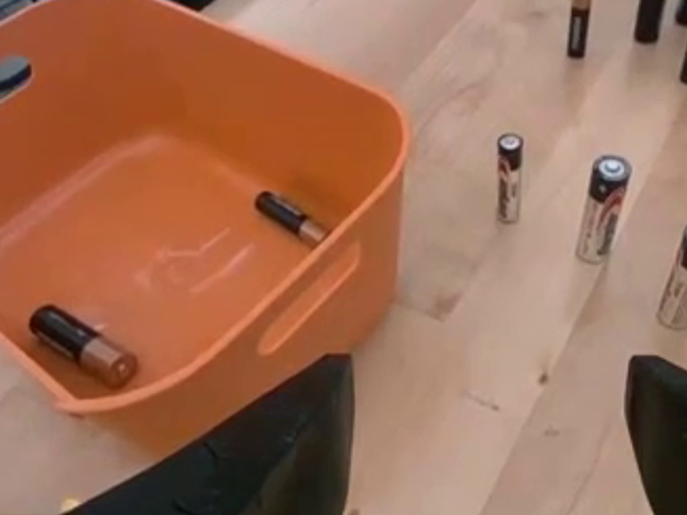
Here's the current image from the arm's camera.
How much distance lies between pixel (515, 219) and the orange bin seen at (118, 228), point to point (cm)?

That's roughly 18.3 cm.

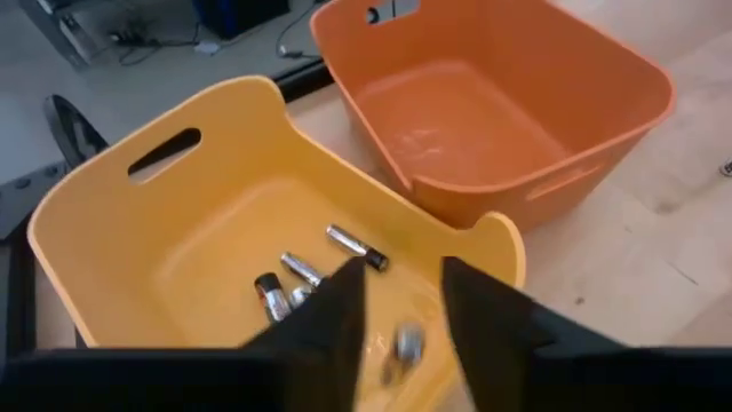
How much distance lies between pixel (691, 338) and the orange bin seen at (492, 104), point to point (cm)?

That's roughly 19.9 cm.

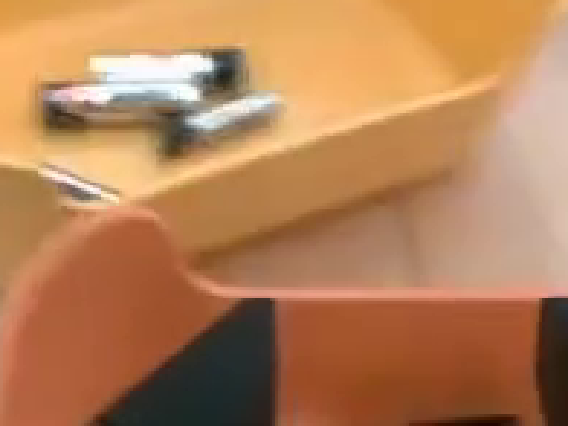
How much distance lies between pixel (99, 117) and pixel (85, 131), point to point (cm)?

That's roughly 0.7 cm.

